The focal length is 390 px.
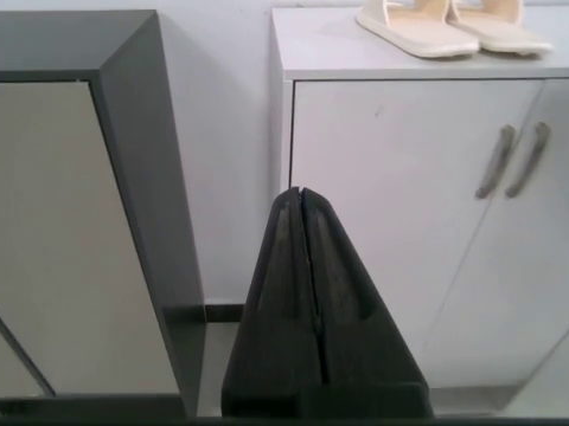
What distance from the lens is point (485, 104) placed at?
15.37 inches

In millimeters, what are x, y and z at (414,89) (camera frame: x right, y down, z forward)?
(123, -118, 375)

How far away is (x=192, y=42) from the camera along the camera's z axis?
1.964ft

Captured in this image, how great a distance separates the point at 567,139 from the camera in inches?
16.64

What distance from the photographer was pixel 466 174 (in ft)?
1.465

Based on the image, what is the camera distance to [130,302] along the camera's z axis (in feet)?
1.859

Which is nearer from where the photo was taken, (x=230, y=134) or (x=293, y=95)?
(x=293, y=95)

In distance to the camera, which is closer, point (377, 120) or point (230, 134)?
point (377, 120)

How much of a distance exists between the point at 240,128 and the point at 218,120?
1.59 inches

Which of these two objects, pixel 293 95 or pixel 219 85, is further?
pixel 219 85

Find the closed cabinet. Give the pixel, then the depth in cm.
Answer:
(401, 178), 44.4 cm

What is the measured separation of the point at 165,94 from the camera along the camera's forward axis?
0.615m

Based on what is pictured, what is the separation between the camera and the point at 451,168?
17.33 inches

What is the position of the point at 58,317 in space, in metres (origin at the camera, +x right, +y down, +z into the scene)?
(-0.347, 0.161, 0.578)

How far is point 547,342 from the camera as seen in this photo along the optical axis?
0.707 meters

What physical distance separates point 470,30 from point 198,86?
1.333ft

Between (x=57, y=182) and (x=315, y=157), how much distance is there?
0.289 metres

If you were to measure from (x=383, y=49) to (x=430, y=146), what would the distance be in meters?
0.113
